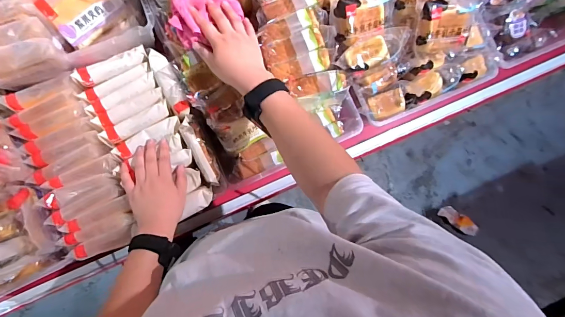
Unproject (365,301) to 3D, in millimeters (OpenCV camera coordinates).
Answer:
(61, 105, 245)

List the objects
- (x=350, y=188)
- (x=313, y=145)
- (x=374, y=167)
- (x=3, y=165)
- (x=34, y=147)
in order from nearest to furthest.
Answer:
(x=350, y=188) → (x=313, y=145) → (x=3, y=165) → (x=34, y=147) → (x=374, y=167)

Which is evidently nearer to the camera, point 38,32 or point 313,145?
point 313,145

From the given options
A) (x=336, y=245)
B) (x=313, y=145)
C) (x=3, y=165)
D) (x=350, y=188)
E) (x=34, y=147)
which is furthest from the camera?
(x=34, y=147)

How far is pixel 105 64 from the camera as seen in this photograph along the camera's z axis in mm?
568

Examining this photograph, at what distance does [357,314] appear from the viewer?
0.774 ft

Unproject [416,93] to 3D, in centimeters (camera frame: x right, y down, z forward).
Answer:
(25.6, -12.5, 65.0)

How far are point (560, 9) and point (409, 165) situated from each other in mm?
878

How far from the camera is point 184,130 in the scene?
1.887ft

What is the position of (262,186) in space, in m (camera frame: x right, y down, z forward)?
(-0.044, 0.063, 0.736)

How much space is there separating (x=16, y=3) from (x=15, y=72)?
0.108 metres

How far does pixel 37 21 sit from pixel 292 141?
43.1 cm

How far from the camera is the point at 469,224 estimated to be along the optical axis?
1.593 metres

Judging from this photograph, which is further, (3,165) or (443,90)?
(443,90)

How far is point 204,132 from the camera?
604 mm

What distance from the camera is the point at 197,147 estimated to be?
1.867 ft

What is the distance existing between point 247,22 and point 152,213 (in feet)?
1.145

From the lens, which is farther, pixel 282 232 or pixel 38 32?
pixel 38 32

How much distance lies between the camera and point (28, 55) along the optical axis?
499 mm

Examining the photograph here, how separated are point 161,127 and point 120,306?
0.977 feet

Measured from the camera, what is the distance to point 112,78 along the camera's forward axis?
1.888ft

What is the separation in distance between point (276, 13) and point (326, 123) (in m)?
0.225

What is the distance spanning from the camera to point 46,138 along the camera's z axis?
1.826 feet
